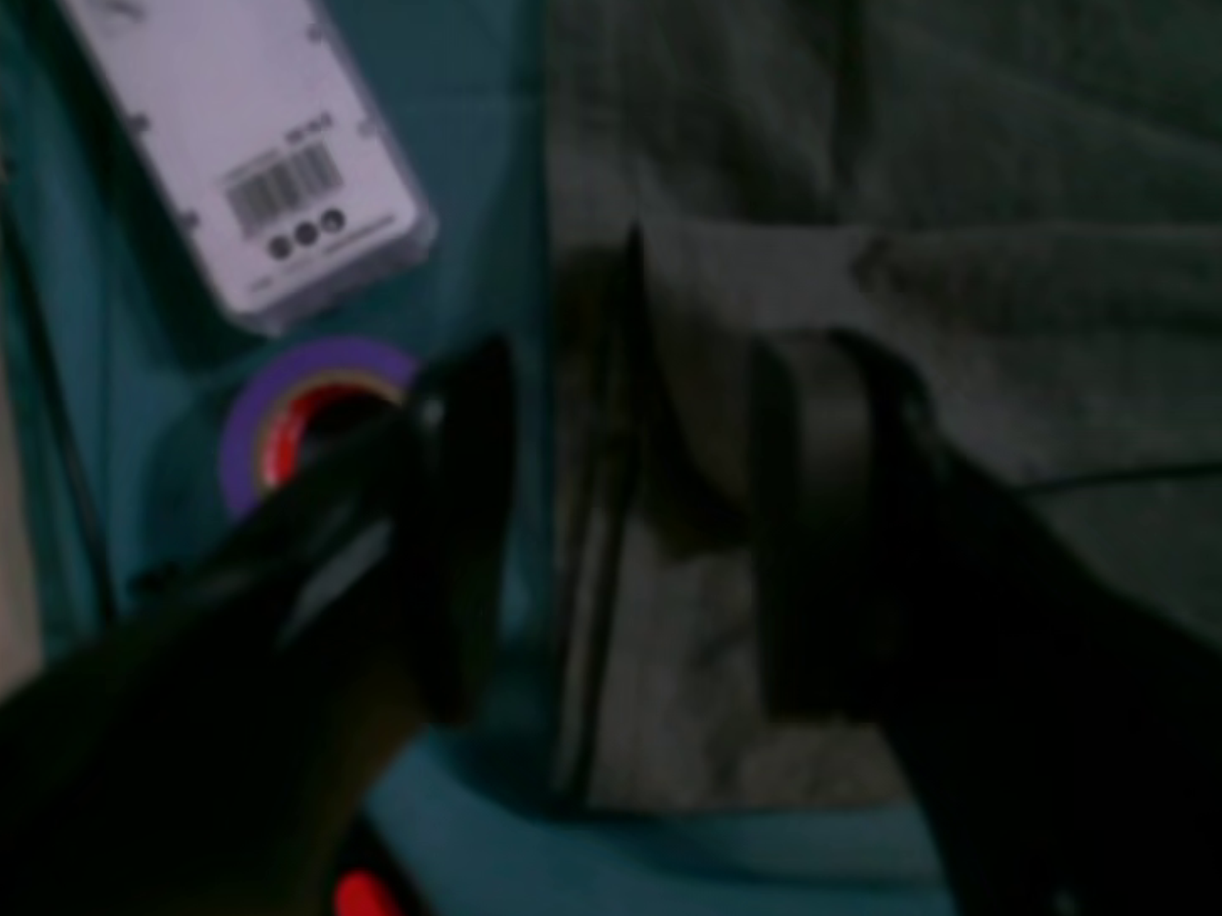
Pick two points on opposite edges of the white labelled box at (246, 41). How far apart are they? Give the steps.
Actual span ≈ 4.8 cm
Endpoints: (116, 110), (320, 3)
Span in pixels = sqrt((320 - 116)^2 + (110 - 3)^2) = 230 px
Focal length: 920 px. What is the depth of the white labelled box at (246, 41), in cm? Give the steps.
Depth = focal length * actual span / span in pixels = 920 * 4.8 / 230 = 19.2 cm
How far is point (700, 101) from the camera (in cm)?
20.0
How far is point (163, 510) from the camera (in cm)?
20.4
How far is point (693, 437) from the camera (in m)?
0.193
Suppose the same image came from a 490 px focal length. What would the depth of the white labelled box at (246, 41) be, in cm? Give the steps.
Depth = focal length * actual span / span in pixels = 490 * 4.8 / 230 = 10.2 cm
